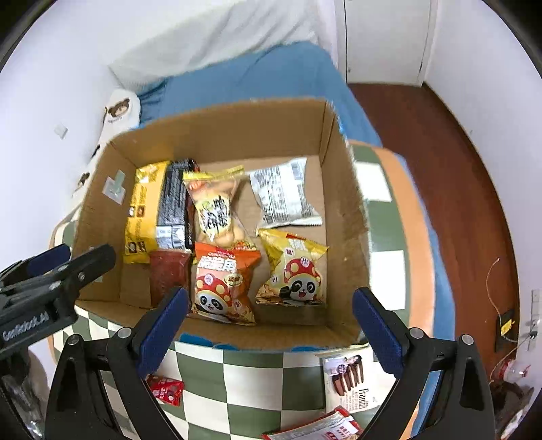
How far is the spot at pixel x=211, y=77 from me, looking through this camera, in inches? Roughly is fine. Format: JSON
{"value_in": 40}
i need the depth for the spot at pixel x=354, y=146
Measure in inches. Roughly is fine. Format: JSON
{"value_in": 13}
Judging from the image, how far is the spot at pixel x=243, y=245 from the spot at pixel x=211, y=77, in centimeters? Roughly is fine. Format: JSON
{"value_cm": 128}
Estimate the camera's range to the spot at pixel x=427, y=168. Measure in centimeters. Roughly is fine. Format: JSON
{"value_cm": 104}
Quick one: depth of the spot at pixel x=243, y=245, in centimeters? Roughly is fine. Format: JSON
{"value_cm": 25}
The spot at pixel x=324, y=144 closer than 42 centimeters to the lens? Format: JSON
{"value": true}
